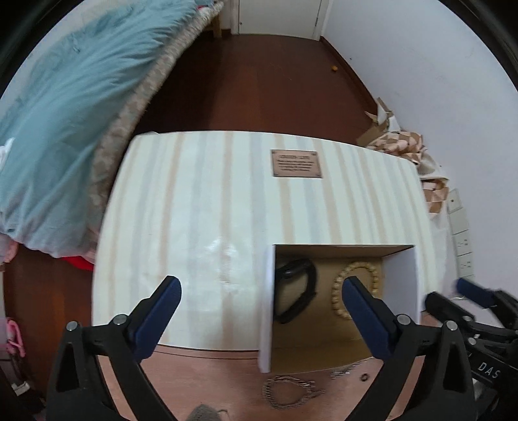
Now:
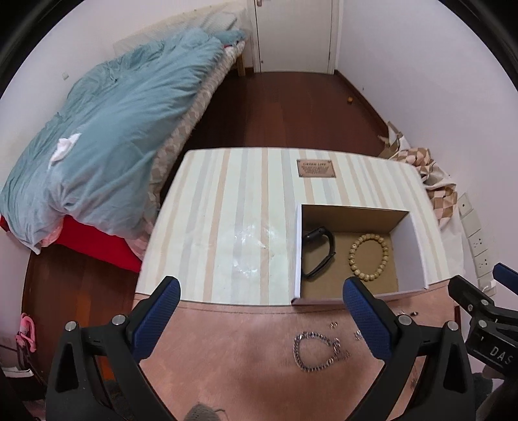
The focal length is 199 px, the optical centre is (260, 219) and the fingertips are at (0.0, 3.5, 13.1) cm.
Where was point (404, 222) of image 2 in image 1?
[404, 254]
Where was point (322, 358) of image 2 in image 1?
[295, 397]
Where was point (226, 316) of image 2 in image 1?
[188, 360]
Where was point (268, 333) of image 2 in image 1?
[236, 377]
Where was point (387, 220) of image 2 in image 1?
[383, 250]
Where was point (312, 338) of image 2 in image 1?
[283, 381]
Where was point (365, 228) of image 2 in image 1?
[354, 255]
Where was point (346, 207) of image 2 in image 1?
[335, 245]
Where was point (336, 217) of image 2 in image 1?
[321, 251]
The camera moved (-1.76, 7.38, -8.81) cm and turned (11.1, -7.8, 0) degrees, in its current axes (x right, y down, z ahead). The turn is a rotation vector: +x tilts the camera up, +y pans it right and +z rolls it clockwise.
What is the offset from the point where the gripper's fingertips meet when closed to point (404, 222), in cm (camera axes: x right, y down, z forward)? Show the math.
Match in image 1: (404, 254)
Lens distortion: too large to triangulate
Depth by eye ~ 24.7 cm
Right of the camera ~ 22.1 cm
Down from the camera ~ 0.4 cm
Offset = (right, down, depth) - fingertips = (22.1, 0.4, 24.7) - (0.0, 3.5, 13.1) = (22.1, -3.1, 11.6) cm
If I closed now, would that point be between the fingertips? no
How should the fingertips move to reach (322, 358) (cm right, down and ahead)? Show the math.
Match in image 1: (295, 397)
Lens distortion: too large to triangulate
Depth by eye ~ 21.2 cm
Right of the camera ~ 8.4 cm
Down from the camera ~ 18.7 cm
Offset = (right, down, depth) - fingertips = (8.4, 18.7, 21.2) - (0.0, 3.5, 13.1) = (8.4, 15.2, 8.1) cm
If I closed now, would that point be between the fingertips? no
